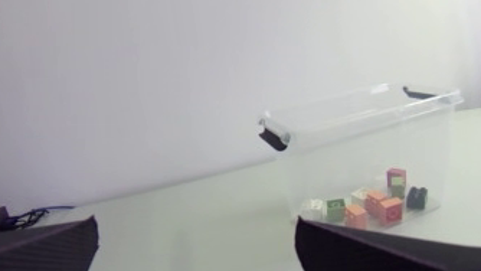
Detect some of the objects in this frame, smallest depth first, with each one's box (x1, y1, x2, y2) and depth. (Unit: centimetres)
clear plastic storage box: [261, 84, 462, 231]; 36.7 cm
white cube: [300, 199, 325, 221]; 38.6 cm
green cube: [389, 176, 406, 199]; 38.6 cm
green cube: [325, 199, 346, 223]; 38.8 cm
orange cube: [346, 205, 367, 229]; 39.4 cm
black object: [406, 187, 428, 210]; 39.5 cm
orange cube: [379, 197, 403, 226]; 39.9 cm

